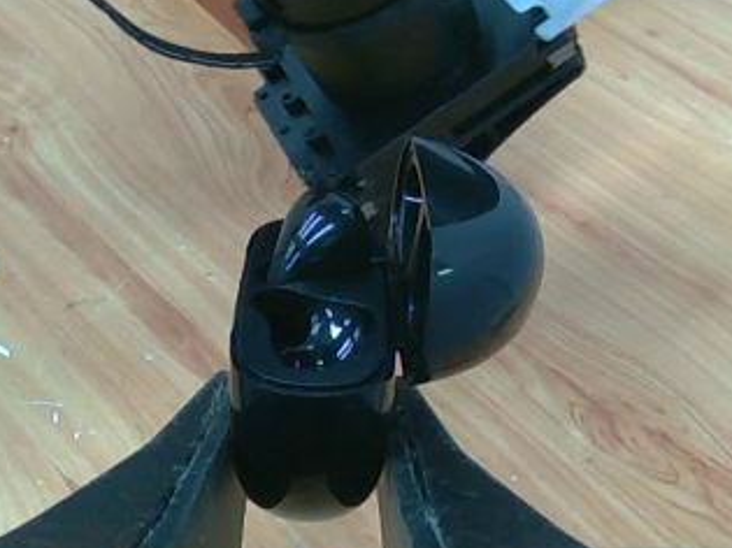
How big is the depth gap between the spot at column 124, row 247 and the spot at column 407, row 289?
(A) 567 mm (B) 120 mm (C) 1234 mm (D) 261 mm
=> D
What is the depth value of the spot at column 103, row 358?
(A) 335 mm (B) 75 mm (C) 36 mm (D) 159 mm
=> A
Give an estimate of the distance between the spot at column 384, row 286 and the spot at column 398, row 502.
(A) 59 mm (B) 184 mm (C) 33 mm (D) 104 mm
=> C
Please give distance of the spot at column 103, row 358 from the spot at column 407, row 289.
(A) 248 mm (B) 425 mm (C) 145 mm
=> A
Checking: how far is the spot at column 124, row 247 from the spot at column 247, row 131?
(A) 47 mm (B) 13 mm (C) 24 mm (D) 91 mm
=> D
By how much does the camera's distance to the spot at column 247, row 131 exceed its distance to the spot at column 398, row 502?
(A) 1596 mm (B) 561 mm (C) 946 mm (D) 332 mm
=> D
